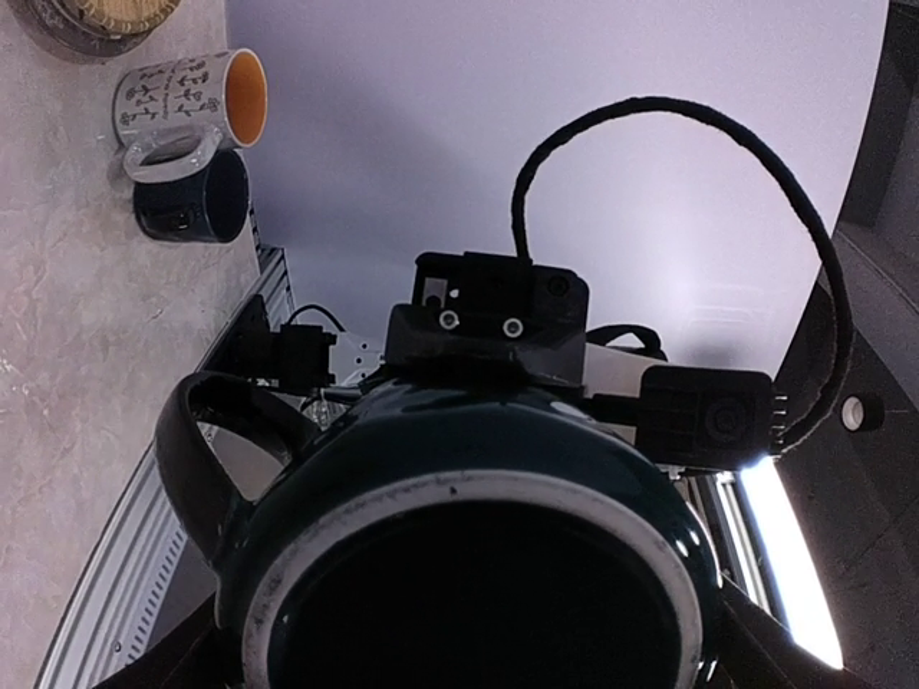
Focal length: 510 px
lateral delta fingertips to the white orange-lined mug at x=190, y=108 Answer: 21.3 centimeters left
to reach the dark mug at x=203, y=207 do the jaws go right? Answer: No
How much more forward travel do the fingers need to be level with the dark mug at x=203, y=207? Answer: Approximately 33.4 centimeters
Which way is the woven plate at x=119, y=20 from the fingertips, left or right, and how far? Answer: 25.9 centimeters left
How far in front of the tool tip does the white orange-lined mug at x=190, y=108 sit along the tool axis, ignoring sideways offset? Answer: Approximately 31.8 centimeters
How far ahead along the tool axis is the woven plate at x=119, y=20 from the TCP? Answer: Approximately 28.7 centimeters
